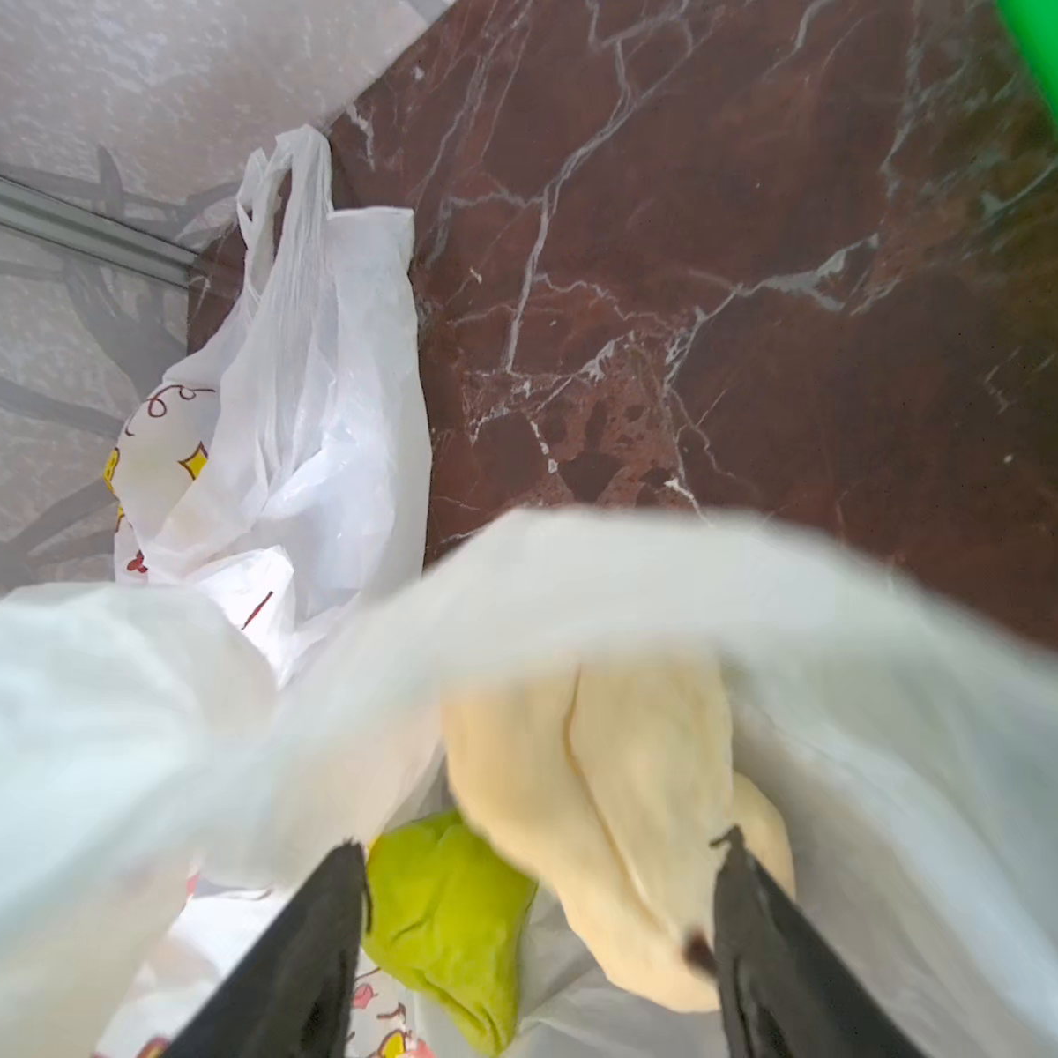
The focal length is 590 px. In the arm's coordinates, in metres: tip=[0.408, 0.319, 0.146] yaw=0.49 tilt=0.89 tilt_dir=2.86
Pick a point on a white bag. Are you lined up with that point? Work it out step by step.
White bag: at (291, 409)
Going straight down, the gripper lands at: (728, 774)
Error right in the image ≈ -0.268 m
Error up in the image ≈ 0.143 m
Image right, in the arm's axes = (cos(yaw), sin(yaw)) = (cos(0.49), sin(0.49)) = (0.882, 0.471)
Image up, in the arm's axes = (-sin(yaw), cos(yaw)) = (-0.471, 0.882)
Move = error right × image right + error up × image up = -0.268 × (0.882, 0.471) + 0.143 × (-0.471, 0.882) = (-0.304, 0.000) m
New position = tip + move = (0.408, 0.319) + (-0.304, 0.000) = (0.104, 0.319) m
Distance to move = √((-0.304)² + 0.000²) = 0.304 m
Lined up (within 0.02 m)? 0.304 ≥ 0.02, so no
